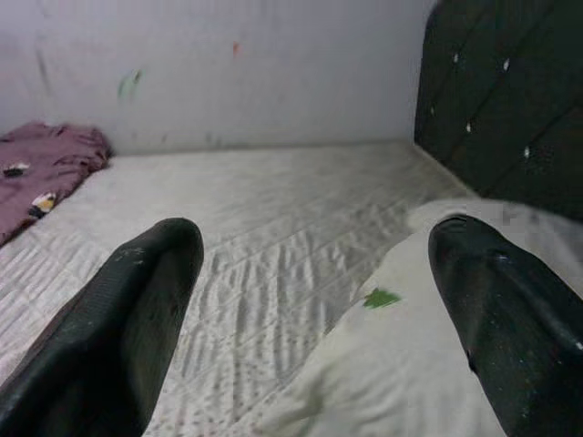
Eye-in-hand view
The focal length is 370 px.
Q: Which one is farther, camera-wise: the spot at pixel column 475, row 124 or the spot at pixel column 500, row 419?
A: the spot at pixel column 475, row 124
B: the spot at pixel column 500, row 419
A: A
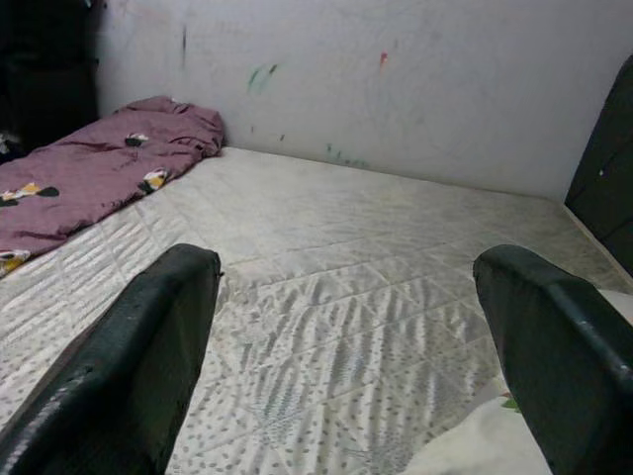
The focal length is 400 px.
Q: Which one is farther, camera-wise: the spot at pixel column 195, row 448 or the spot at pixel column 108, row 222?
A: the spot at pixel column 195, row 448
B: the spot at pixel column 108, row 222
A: B
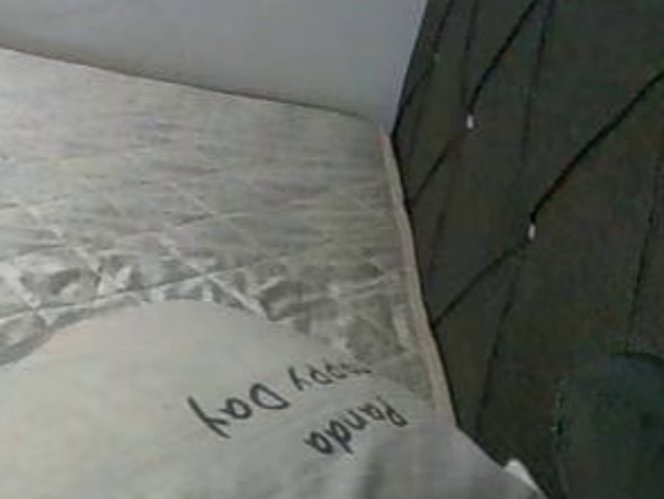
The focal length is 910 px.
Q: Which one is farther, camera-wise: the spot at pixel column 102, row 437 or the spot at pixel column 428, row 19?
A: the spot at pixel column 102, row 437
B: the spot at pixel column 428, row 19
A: B
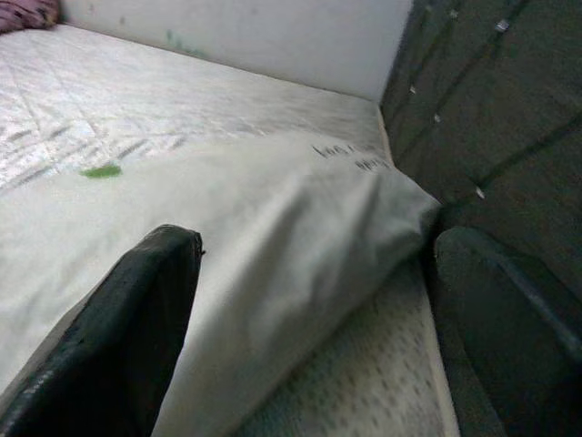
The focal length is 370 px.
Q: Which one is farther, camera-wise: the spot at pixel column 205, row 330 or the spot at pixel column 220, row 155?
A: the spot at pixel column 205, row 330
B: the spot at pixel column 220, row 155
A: B
